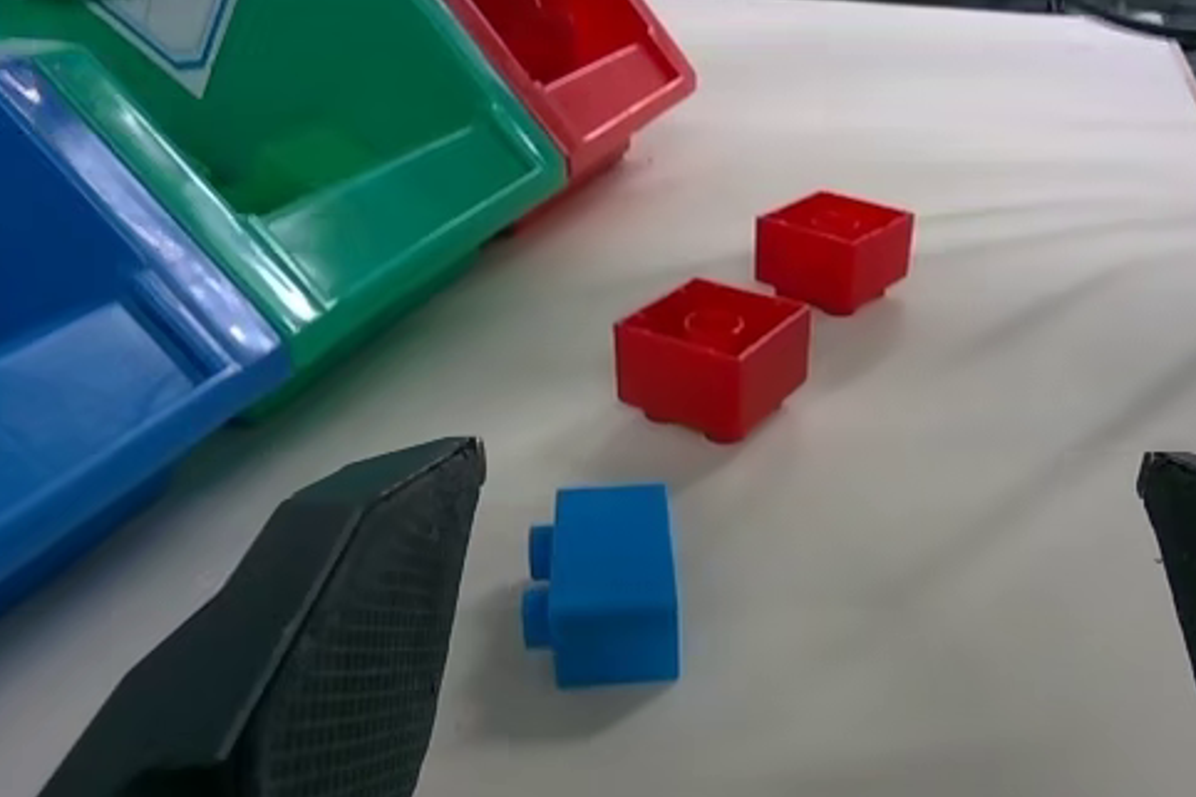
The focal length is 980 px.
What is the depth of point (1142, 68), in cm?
57.4
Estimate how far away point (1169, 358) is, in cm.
25.3
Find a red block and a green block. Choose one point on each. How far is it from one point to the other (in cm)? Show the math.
Red block: pixel (710, 356), depth ~ 20.3 cm
Green block: pixel (291, 157), depth ~ 28.7 cm
Gap in the image plane ~ 14.1 cm
Depth gap = 28.7 - 20.3 = 8.4 cm
Distance = sqrt(gap in the image plane**2 + depth gap**2) = sqrt(14.1**2 + 8.4**2) = 16.4 cm
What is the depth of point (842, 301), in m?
0.270
